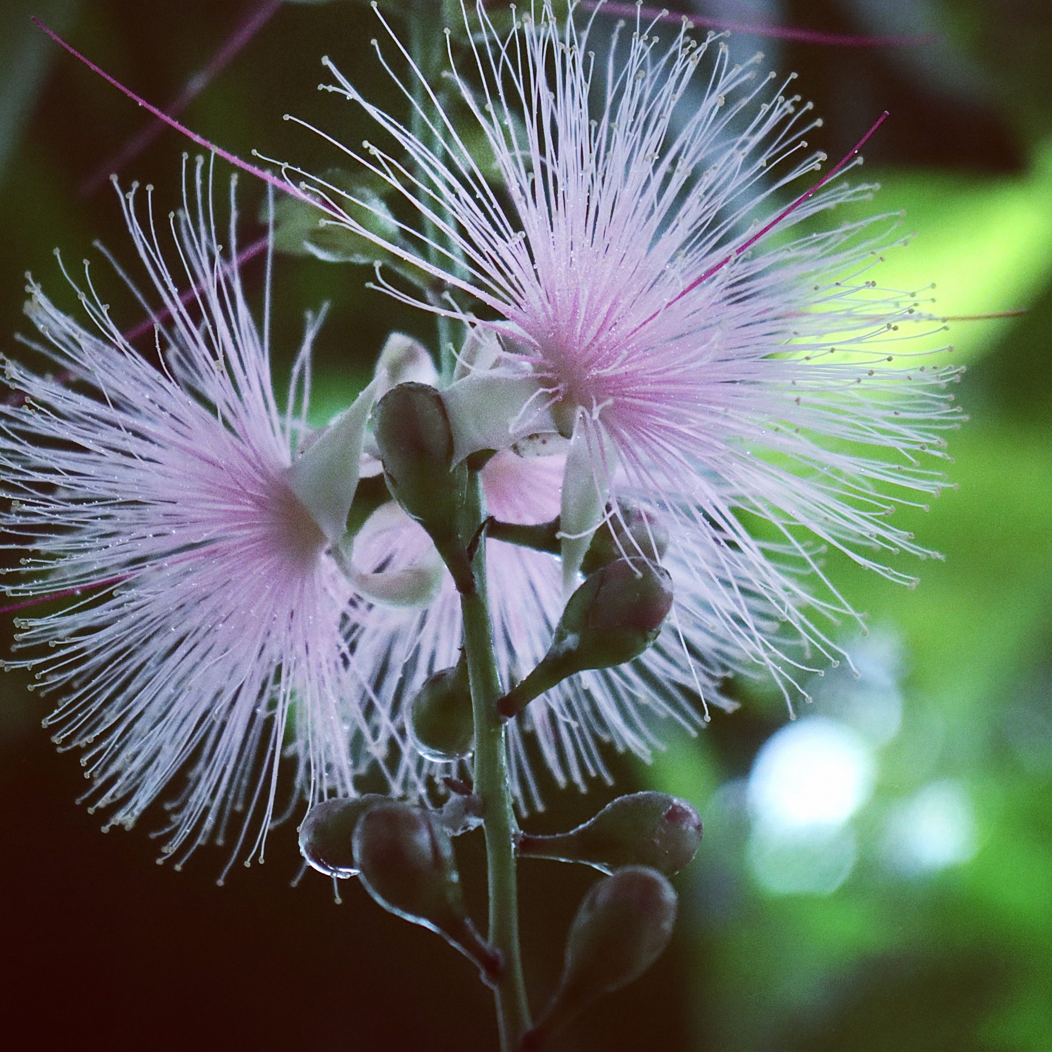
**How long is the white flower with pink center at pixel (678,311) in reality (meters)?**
A ruler laid along the white flower with pink center at pixel (678,311) would read about 0.060 meters.

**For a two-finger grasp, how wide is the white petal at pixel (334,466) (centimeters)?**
In reality, the white petal at pixel (334,466) is 0.5 centimeters wide.

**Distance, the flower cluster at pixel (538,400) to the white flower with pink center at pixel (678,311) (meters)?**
The distance from the flower cluster at pixel (538,400) to the white flower with pink center at pixel (678,311) is 0.014 meters.

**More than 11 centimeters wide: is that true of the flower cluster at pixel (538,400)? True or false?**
False

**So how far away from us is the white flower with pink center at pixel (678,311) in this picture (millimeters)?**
From the lens, the white flower with pink center at pixel (678,311) is about 172 millimeters away.

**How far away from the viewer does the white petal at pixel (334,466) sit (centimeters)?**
The white petal at pixel (334,466) lies at roughly 17.2 centimeters from the camera.

